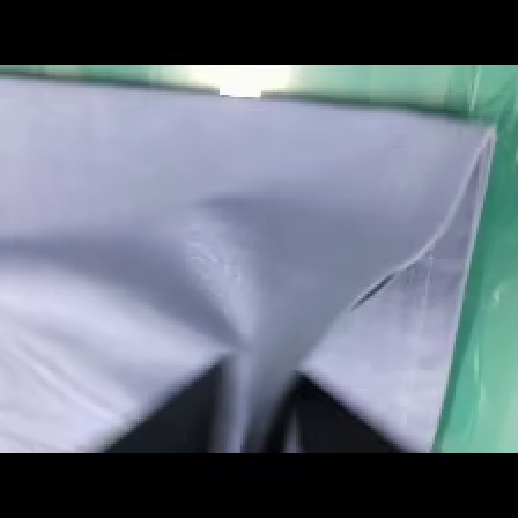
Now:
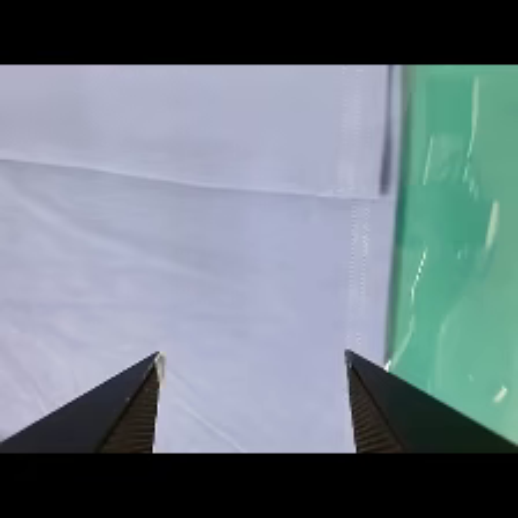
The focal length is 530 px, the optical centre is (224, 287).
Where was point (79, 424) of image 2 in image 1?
on the gripper
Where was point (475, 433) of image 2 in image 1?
on the gripper
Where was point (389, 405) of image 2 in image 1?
on the gripper
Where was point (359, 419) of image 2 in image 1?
on the gripper
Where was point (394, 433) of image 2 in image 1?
on the gripper
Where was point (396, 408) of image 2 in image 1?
on the gripper
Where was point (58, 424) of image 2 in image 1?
on the gripper
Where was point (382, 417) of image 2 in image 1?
on the gripper
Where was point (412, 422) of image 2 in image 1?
on the gripper
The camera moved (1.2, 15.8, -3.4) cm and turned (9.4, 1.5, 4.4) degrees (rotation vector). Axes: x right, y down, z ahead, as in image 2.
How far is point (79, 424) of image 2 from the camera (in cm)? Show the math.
Same point in image 1: it moves with the camera, so can't triangulate
Depth by eye ≈ 11.7 cm
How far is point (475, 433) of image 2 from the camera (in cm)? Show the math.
Same point in image 1: it moves with the camera, so can't triangulate
Depth by eye ≈ 10.8 cm
